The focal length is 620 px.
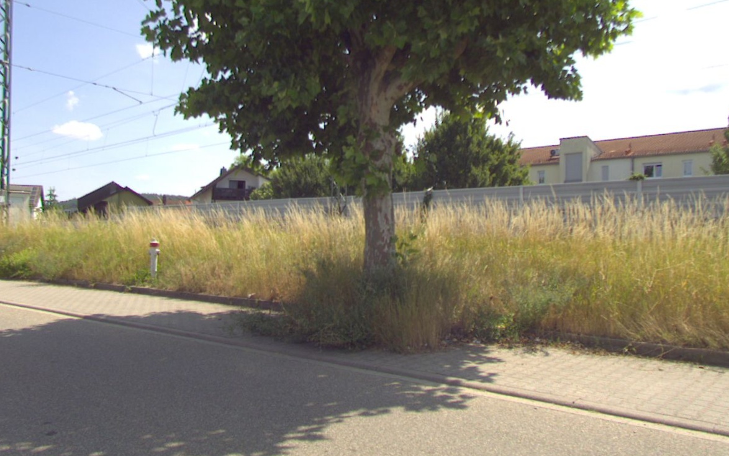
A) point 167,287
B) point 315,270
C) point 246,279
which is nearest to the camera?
point 315,270

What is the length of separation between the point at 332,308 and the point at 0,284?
13.4 m

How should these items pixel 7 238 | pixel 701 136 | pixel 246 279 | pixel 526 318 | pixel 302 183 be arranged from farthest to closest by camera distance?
1. pixel 701 136
2. pixel 302 183
3. pixel 7 238
4. pixel 246 279
5. pixel 526 318

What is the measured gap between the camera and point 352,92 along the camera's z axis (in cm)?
835

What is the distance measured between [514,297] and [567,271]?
90 cm

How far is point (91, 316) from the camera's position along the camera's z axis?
34.8 feet

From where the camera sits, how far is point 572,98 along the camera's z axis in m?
8.56

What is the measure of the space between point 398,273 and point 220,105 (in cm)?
325

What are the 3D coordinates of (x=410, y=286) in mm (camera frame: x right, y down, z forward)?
(580, 736, 8158)

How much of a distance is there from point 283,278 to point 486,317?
13.8ft

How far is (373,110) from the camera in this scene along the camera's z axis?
882 cm

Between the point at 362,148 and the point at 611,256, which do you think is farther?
the point at 611,256

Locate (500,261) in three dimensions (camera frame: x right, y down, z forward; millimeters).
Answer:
(2101, 512, 9836)

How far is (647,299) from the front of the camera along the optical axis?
7.86 m

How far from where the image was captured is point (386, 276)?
26.7 feet

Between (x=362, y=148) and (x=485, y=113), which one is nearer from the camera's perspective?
(x=485, y=113)

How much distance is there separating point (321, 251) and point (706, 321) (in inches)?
284

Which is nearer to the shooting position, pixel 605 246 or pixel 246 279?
pixel 605 246

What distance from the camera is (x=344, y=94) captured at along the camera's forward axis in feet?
27.3

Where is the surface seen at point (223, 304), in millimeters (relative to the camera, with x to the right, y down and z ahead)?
(-2700, 1418, 11723)

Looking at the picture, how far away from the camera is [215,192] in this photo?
70461mm

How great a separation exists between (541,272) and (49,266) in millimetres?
12123

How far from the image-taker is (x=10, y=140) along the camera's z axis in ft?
67.6
